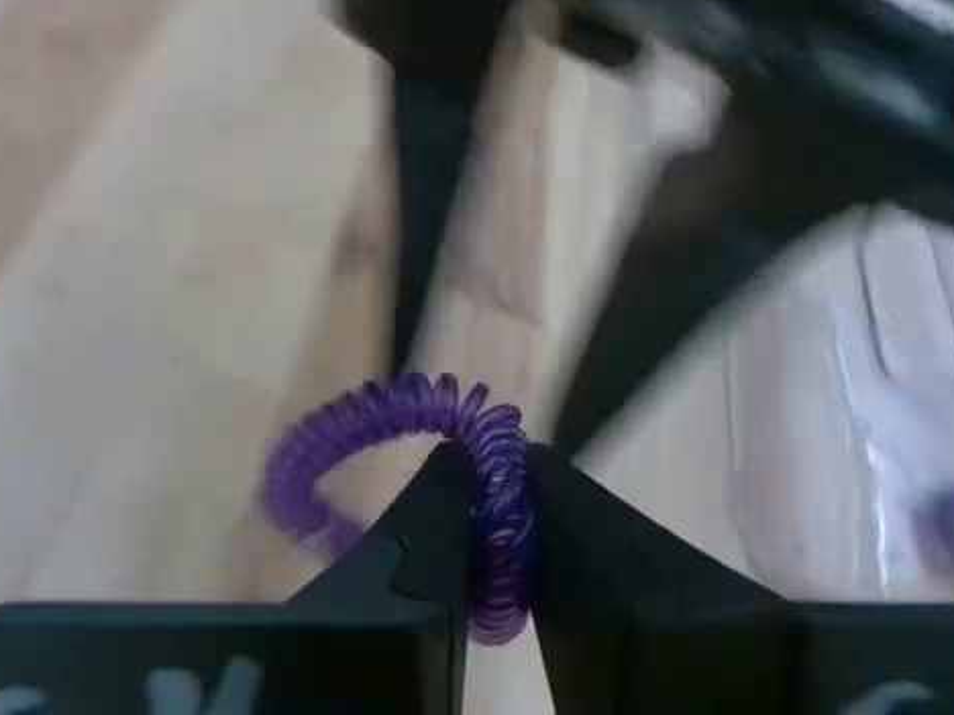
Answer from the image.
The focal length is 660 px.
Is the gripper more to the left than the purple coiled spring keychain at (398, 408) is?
no

